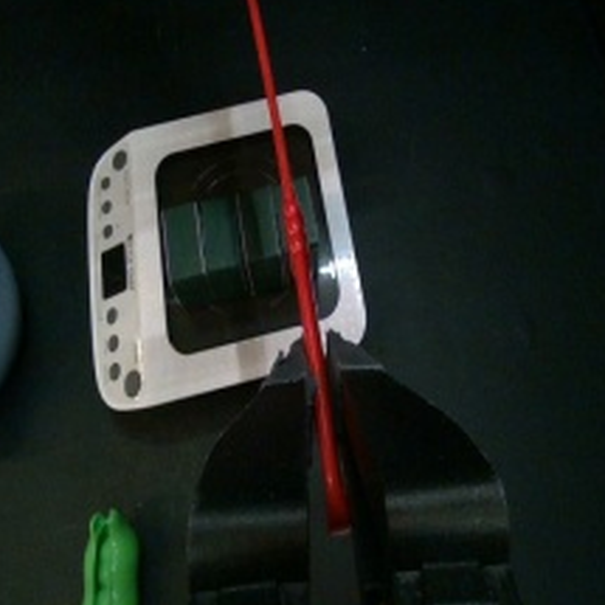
Tell me the distance from the viewpoint to the surface at [544, 555].
26.5 cm.
Please report the distance between the lens and the surface at [434, 493].
7.3 cm.
Quick check: how far is the surface at [434, 493] from the surface at [150, 299]?
25.5 cm.
